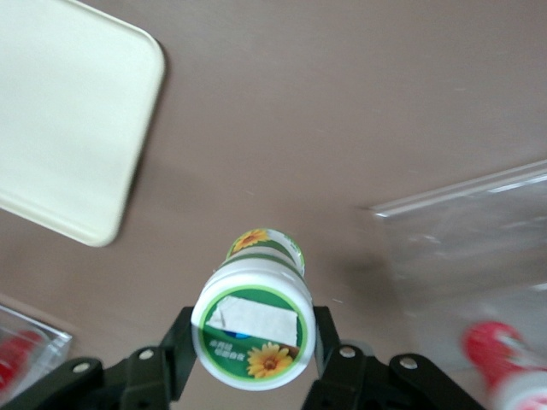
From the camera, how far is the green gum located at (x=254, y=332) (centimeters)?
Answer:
Approximately 13.5 centimeters.
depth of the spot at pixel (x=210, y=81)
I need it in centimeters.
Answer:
Looks like 36.6 centimeters.
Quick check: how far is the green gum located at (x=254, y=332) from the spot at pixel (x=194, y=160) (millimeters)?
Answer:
I get 290 millimeters.
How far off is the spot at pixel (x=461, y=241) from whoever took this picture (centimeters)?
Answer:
The spot at pixel (x=461, y=241) sits about 38.4 centimeters away.
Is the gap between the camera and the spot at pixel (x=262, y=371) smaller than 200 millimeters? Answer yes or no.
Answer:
Yes
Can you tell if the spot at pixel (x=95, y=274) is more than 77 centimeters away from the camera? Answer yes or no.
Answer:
No
